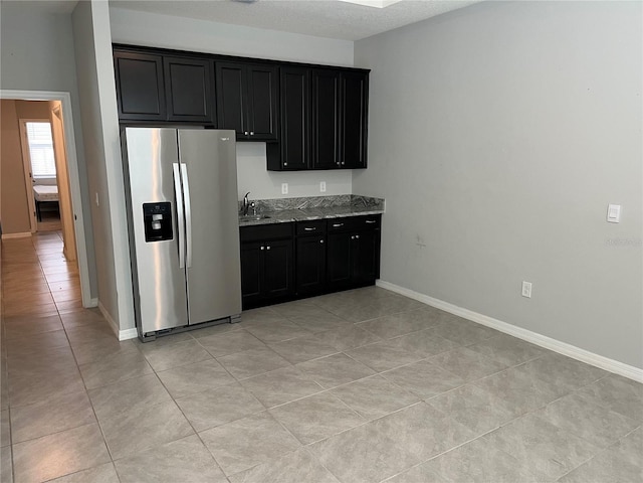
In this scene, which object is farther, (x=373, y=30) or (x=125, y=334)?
(x=373, y=30)

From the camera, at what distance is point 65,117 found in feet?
14.7

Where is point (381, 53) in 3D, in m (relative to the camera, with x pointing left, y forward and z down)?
(-0.65, 5.10, -2.04)

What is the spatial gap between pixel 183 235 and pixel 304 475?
2.24 metres

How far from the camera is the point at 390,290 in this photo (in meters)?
5.30

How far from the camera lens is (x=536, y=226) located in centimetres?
373

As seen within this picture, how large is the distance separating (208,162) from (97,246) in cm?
158

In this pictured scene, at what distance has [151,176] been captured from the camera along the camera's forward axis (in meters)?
3.68

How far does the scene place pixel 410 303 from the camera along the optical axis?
486 cm

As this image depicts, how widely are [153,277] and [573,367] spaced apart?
3308 millimetres

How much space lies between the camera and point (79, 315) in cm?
459

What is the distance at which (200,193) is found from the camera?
3914 mm

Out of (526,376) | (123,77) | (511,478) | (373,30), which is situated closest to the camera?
(511,478)

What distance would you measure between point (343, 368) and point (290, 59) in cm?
335

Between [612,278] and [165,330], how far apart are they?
3519 millimetres

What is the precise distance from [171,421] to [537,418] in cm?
217

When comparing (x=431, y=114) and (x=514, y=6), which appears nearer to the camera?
(x=514, y=6)

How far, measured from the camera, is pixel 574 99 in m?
3.37

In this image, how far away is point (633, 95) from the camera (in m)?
3.04

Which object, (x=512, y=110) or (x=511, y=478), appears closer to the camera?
(x=511, y=478)

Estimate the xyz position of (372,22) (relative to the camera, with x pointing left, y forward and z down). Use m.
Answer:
(-0.49, 4.49, -2.10)

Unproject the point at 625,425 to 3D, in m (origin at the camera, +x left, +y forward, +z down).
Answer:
(-1.76, 2.71, 1.06)

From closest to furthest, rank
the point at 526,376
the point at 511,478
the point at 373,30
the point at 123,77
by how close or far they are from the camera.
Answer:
the point at 511,478, the point at 526,376, the point at 123,77, the point at 373,30
